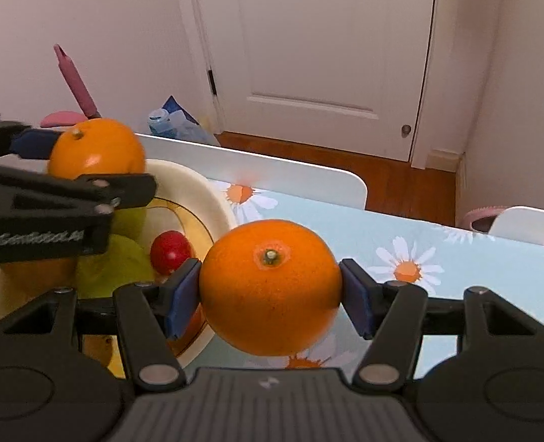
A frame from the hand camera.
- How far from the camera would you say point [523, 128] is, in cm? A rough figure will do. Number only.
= 62
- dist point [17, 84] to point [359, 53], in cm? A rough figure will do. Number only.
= 95
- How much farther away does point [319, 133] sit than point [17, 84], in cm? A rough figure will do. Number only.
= 73
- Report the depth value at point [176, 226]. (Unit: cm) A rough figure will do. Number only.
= 29
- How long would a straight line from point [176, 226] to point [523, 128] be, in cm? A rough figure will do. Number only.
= 69
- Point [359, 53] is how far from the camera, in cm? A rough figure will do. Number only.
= 105
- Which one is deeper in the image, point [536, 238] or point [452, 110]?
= point [452, 110]
